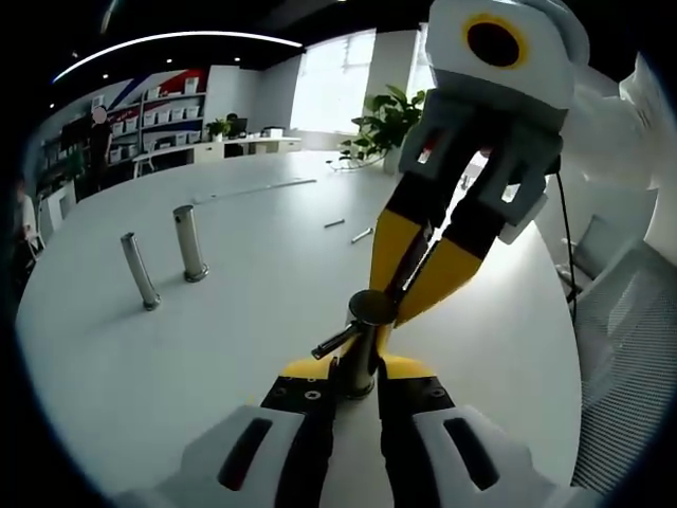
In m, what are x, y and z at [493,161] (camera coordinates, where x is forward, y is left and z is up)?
(0.086, -0.068, 0.047)

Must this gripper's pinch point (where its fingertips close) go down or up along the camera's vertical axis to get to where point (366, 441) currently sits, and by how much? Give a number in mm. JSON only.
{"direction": "down", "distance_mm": 36}

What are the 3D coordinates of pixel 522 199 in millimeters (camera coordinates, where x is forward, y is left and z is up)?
(76, -75, 26)

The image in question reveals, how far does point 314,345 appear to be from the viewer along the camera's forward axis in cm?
13.8

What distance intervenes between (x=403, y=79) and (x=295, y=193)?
2.71 meters

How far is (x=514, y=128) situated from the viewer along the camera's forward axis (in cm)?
7.8

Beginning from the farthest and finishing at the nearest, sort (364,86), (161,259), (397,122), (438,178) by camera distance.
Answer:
1. (364,86)
2. (397,122)
3. (161,259)
4. (438,178)

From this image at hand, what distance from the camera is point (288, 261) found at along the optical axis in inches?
8.49

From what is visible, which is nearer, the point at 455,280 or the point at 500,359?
the point at 455,280

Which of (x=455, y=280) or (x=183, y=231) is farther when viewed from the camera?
(x=183, y=231)

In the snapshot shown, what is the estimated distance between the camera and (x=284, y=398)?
67 millimetres

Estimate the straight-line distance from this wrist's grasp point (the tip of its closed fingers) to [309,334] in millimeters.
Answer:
45

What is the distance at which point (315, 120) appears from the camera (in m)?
3.28

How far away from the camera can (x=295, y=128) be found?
3.59 meters

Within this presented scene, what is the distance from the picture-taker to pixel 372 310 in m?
0.08

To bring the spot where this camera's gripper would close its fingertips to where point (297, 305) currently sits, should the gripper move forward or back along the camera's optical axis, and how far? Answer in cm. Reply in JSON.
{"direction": "forward", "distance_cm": 5.3}

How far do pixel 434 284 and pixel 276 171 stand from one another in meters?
0.60

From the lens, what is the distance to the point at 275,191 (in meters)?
0.41

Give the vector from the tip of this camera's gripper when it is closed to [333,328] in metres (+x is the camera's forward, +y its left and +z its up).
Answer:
(0.038, 0.017, 0.009)

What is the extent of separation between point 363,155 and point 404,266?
632mm

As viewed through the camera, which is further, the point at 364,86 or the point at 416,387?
the point at 364,86

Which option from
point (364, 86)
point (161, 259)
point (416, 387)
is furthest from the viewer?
point (364, 86)

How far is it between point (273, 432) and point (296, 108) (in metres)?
4.57

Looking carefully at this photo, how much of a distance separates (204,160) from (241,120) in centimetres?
134.0

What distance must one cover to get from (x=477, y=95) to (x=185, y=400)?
0.23 meters

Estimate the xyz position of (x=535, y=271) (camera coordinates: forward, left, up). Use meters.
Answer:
(0.290, -0.314, -0.022)

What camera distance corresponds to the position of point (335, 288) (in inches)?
7.59
